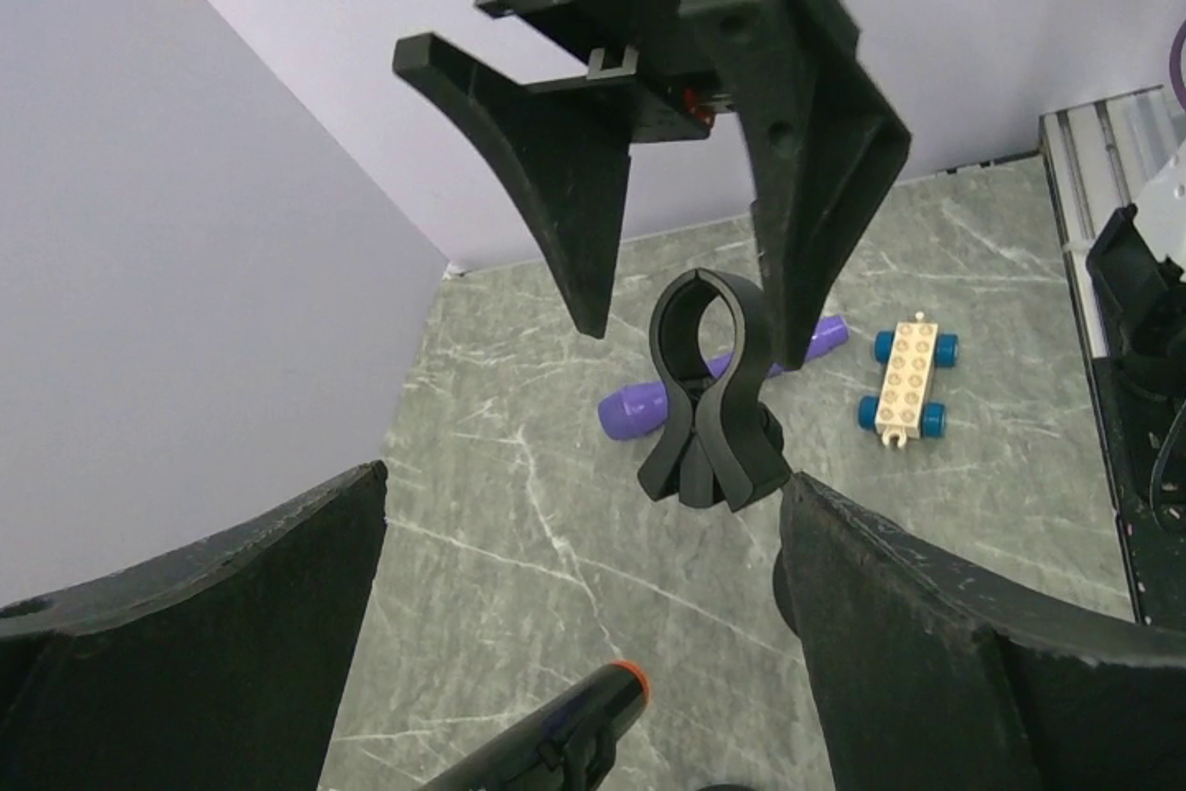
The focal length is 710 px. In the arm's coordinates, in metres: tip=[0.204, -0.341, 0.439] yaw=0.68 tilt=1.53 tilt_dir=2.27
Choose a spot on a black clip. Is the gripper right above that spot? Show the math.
Black clip: pixel (717, 460)
Going straight down, the gripper lands at: (889, 778)
Gap right in the picture ≈ -0.007 m
Gap up in the picture ≈ 0.076 m
Picture right, in the arm's axes = (cos(yaw), sin(yaw)) = (cos(0.68), sin(0.68)) = (0.778, 0.629)
Picture up, in the arm's axes = (-sin(yaw), cos(yaw)) = (-0.629, 0.778)
Move = gap right · picture right + gap up · picture up = -0.007 · (0.778, 0.629) + 0.076 · (-0.629, 0.778) = (-0.053, 0.055) m
Target = tip + move = (0.204, -0.341) + (-0.053, 0.055) = (0.151, -0.286) m
Distance to move = √((-0.053)² + 0.055²) = 0.076 m
Lined up (within 0.02 m)? 0.076 ≥ 0.02, so no
